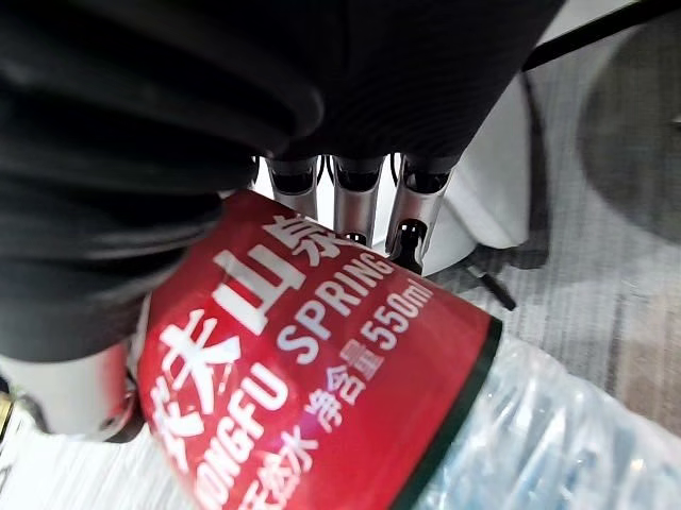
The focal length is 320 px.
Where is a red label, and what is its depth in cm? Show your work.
Pixel: (305, 367)
Endpoints: (151, 306), (423, 452)
Apparent size = √((423 - 151)² + (452 - 306)²) = 309 px
Actual size ≈ 6.6 cm
Depth = focal length × actual size / apparent size = 320 × 6.6 / 309 = 6.8 cm
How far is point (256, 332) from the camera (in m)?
0.070
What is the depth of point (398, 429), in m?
0.060
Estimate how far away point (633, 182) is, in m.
0.505
